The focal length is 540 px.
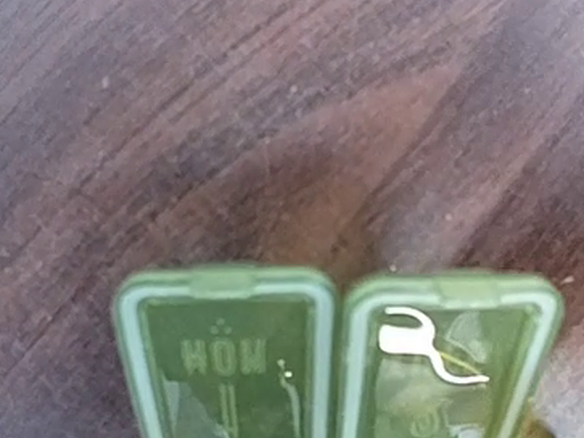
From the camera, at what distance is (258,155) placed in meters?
0.101

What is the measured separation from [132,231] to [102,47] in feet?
0.121

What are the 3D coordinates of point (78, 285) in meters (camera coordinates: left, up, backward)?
(0.042, -0.012, -0.100)

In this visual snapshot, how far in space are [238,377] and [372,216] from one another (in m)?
0.045

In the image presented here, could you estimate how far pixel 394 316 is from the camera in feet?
0.215

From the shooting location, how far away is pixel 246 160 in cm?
10.1

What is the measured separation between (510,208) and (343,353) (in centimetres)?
5.5

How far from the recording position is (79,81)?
10.0 centimetres

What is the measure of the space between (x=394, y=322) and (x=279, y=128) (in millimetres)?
49

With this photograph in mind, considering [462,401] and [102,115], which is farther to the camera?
[102,115]

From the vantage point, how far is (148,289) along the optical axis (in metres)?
0.066

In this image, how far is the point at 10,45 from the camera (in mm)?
99

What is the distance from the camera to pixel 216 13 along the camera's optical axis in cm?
10.1

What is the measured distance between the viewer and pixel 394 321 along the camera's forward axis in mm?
66

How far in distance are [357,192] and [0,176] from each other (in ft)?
0.234

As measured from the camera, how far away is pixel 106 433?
0.327 feet

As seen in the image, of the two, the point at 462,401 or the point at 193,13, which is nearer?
the point at 462,401

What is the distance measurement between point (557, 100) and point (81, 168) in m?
0.098

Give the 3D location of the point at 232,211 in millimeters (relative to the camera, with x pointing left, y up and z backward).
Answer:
(11, 1, -101)

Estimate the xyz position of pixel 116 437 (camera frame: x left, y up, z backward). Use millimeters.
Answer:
(36, -43, -100)

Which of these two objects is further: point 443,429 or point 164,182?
point 164,182
